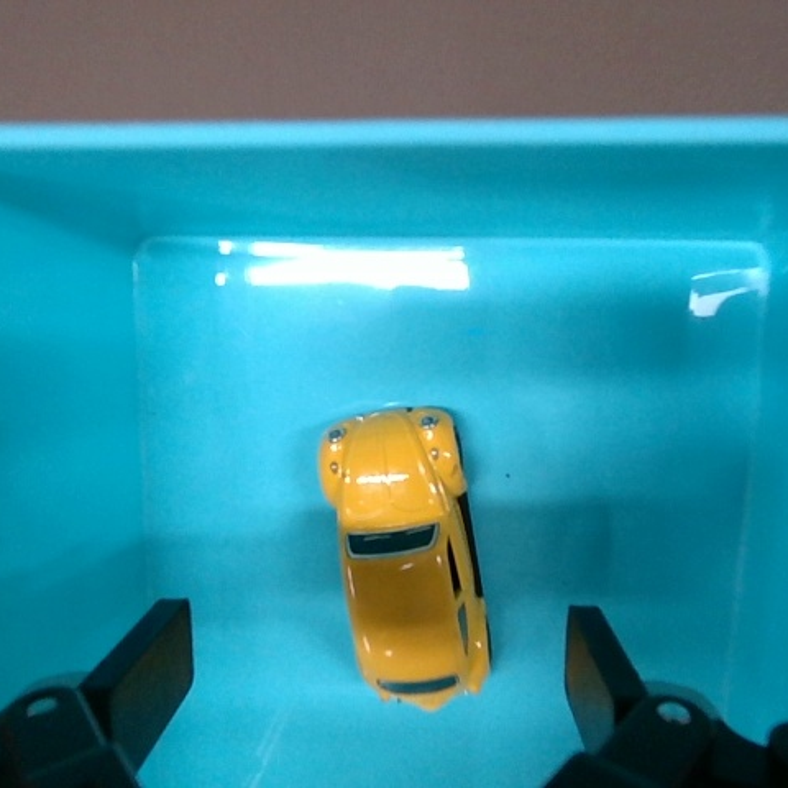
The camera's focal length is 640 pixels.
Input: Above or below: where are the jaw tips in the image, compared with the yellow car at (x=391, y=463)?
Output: Below.
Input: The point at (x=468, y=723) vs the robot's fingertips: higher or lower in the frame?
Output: Lower.
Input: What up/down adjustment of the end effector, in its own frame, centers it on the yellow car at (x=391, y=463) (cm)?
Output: Up by 3.8 cm.
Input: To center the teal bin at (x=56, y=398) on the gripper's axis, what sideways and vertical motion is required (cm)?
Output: Left by 10.2 cm, then up by 6.0 cm.
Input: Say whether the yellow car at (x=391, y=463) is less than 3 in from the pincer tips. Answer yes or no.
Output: Yes.
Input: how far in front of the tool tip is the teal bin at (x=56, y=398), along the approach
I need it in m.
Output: Approximately 0.036 m.
